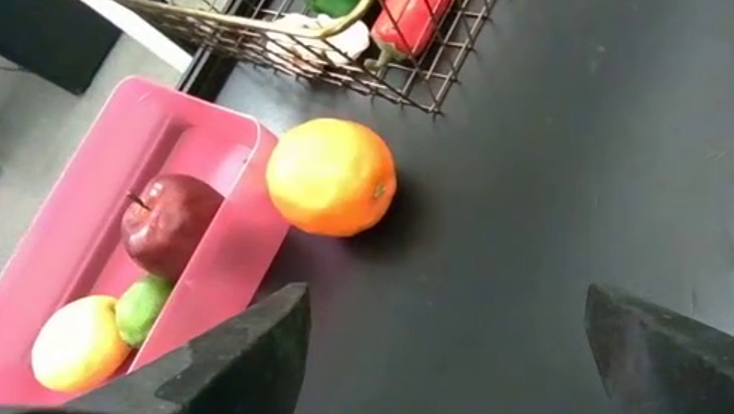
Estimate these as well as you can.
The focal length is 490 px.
From the camera, how far is the spot at pixel column 712, row 26? Answer in a sentence.
=> The range from the camera to the spot at pixel column 712, row 26 is 0.254 metres.
Check whether the distance from the camera to the spot at pixel column 263, row 187 is below 0.45 metres.
=> yes
Camera-wise, the spot at pixel column 179, row 357 or the spot at pixel column 29, row 359, which is closer? Answer in a sentence.
=> The spot at pixel column 179, row 357 and the spot at pixel column 29, row 359 differ in depth, and the closer of them is the spot at pixel column 179, row 357.
